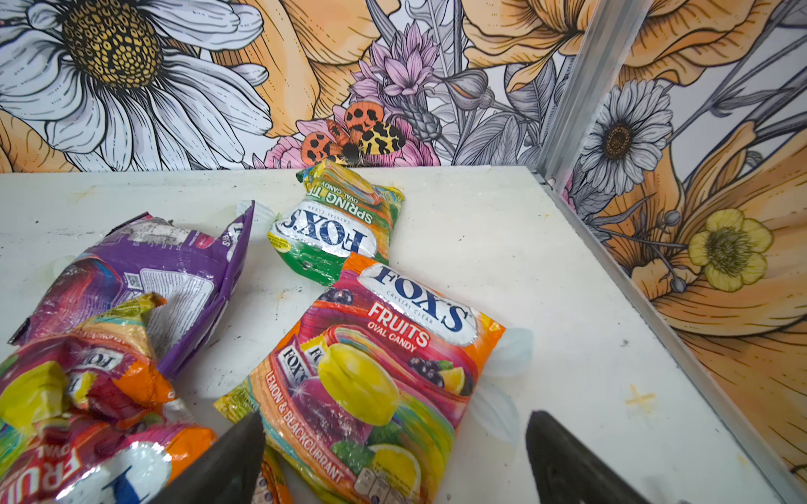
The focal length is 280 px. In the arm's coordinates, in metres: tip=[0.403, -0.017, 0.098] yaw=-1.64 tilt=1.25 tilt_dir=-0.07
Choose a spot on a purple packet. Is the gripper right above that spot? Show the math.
Purple packet: at (149, 256)
Spot straight below the gripper: (390, 474)
Offset right in the picture ≈ -0.176 m
Offset up in the picture ≈ 0.120 m
Picture right, in the arm's axes = (cos(yaw), sin(yaw)) = (cos(-1.64), sin(-1.64)) = (-0.069, -0.998)
Picture up, in the arm's axes = (-sin(yaw), cos(yaw)) = (0.998, -0.069)
Move = offset right · picture right + offset up · picture up = -0.176 · (-0.069, -0.998) + 0.120 · (0.998, -0.069) = (0.132, 0.167) m
New position = tip + move = (0.403, -0.017) + (0.132, 0.167) = (0.535, 0.150) m
Distance to move = √(0.132² + 0.167²) = 0.213 m
Lined up (within 0.02 m)? 0.213 ≥ 0.02, so no
